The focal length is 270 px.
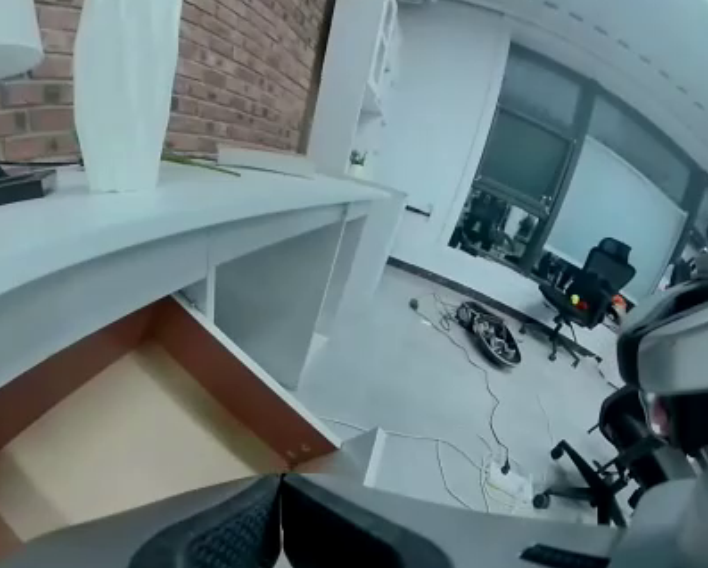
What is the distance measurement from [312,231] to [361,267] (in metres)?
0.92

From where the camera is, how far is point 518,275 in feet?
9.52

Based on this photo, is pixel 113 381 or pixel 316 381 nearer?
pixel 113 381

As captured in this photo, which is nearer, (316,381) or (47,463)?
(47,463)

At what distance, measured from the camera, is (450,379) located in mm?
1375

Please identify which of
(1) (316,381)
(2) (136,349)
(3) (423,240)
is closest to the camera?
(2) (136,349)

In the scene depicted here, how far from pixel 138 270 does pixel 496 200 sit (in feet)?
10.54

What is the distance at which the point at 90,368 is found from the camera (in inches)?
7.62

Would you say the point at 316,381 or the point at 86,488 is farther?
the point at 316,381

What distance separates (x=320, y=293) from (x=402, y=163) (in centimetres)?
218.1

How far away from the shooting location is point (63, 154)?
378mm

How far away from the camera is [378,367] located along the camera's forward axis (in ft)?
4.14

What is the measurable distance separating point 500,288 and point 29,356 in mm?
3376

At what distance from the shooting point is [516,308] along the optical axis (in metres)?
3.00

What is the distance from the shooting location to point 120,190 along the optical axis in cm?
15.4

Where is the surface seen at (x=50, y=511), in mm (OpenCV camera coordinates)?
(-265, 197, 84)

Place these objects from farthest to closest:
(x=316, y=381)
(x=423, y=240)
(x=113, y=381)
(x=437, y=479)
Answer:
(x=423, y=240), (x=316, y=381), (x=437, y=479), (x=113, y=381)

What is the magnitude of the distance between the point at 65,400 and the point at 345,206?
0.68 m

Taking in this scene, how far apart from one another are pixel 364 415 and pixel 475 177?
2.64m

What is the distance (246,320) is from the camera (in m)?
0.91

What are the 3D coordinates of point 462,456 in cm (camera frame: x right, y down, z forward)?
(45.3, 62.1, 91.2)

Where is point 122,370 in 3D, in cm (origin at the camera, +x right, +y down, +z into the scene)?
(-27.3, 9.3, 23.2)

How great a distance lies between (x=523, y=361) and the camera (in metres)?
1.93
